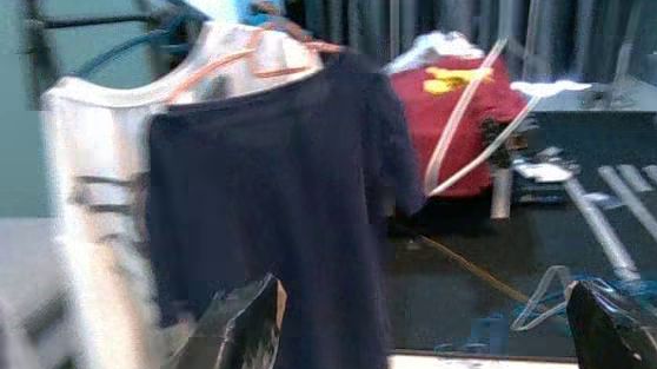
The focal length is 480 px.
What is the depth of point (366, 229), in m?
0.703
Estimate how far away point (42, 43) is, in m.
0.596
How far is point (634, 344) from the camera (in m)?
0.079
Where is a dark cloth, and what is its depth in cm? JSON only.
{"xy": [273, 180], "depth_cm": 60.9}
